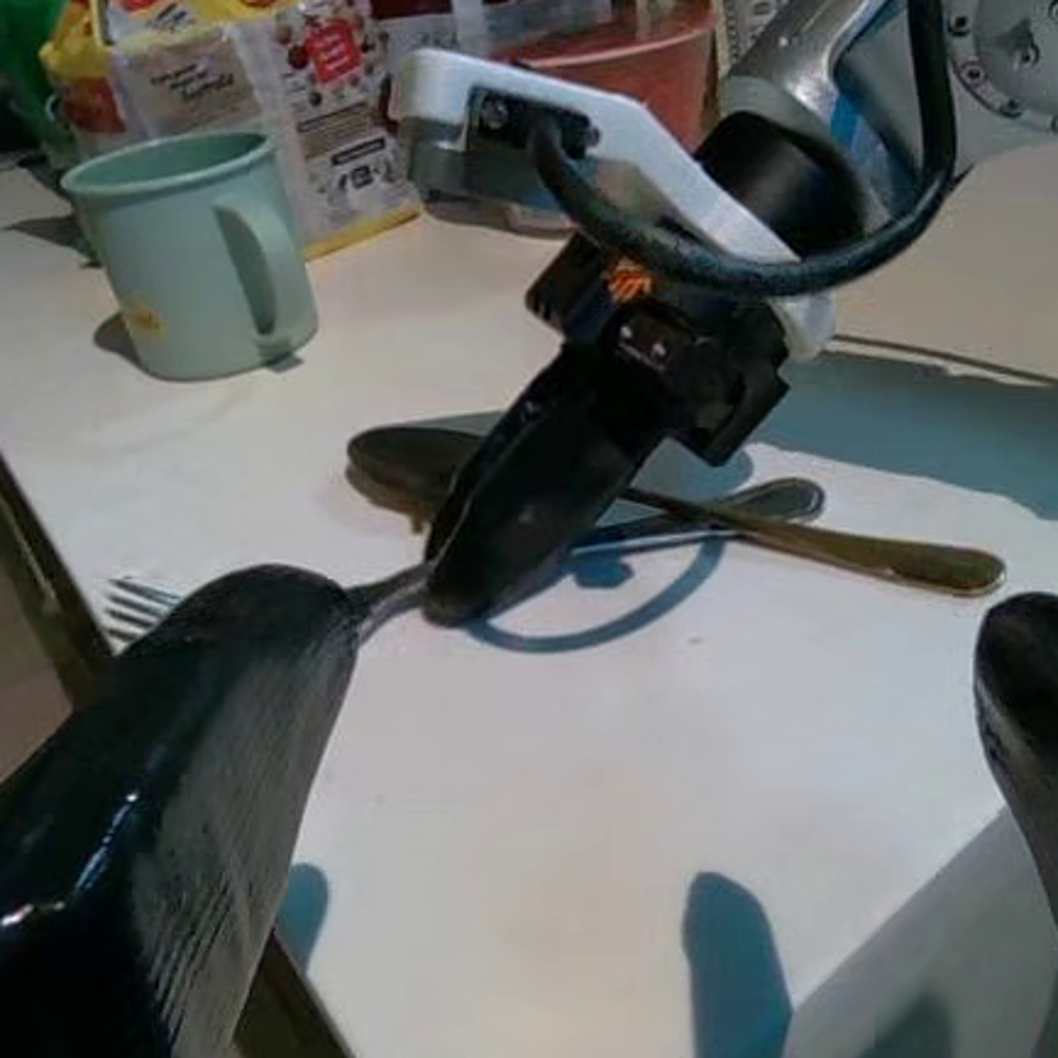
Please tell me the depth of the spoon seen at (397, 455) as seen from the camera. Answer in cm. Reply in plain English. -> Looking through the camera, the spoon seen at (397, 455) is about 30.5 centimetres away.
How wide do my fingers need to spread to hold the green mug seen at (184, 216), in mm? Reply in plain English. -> From the image, the width of the green mug seen at (184, 216) is estimated at 76 millimetres.
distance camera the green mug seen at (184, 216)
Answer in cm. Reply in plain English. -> Relative to the camera, the green mug seen at (184, 216) sits at a depth of 36.0 centimetres.
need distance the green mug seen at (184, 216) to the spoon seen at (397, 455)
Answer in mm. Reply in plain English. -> Taking depth into account, the green mug seen at (184, 216) and the spoon seen at (397, 455) are 139 millimetres apart.
